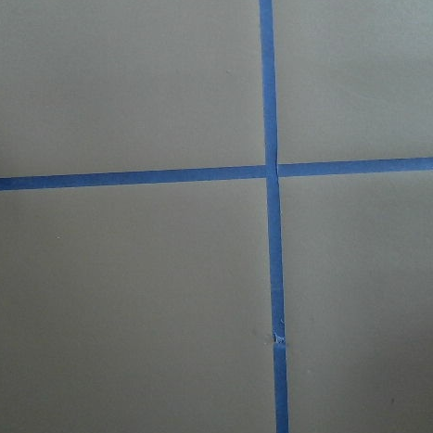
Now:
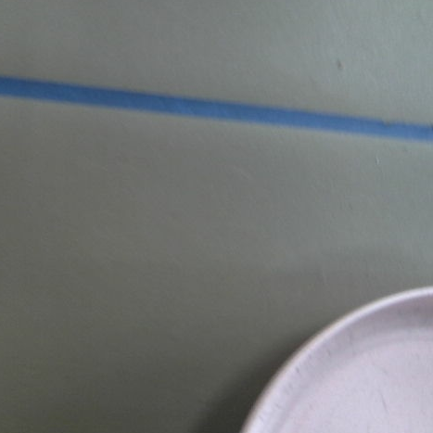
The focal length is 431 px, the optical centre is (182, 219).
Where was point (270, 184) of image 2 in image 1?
out of view
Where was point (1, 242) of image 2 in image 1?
[326, 264]
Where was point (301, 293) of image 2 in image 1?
out of view
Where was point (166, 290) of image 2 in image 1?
[432, 283]
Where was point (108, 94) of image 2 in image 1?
[380, 161]
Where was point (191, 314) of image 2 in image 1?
out of view
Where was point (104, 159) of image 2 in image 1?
[382, 204]
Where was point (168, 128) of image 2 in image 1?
[422, 177]
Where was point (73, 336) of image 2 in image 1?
[376, 317]
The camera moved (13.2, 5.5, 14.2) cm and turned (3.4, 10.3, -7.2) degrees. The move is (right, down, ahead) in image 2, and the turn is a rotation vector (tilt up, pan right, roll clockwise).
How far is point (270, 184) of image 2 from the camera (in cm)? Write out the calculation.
Match in image 1: out of view, so can't triangulate
Depth ≈ 23.0 cm
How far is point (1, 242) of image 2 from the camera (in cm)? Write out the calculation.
Match in image 1: (326, 264)
Lens distortion: small
Without the rotation = (326, 264) rotated by (-3.4, -10.3, 7.2) degrees = (237, 300)
Parallax in x = 237 - 1 = 236 px
Pixels from centre = 237 - 182 = 55 px
Depth = (focal length × move right - pixels from centre × move ahead) / parallax = (431 × 13.2 - 55 × 14.2) / 236 = (5689.2 - 781) / 236 = 4908.2 / 236 = 20.8 cm
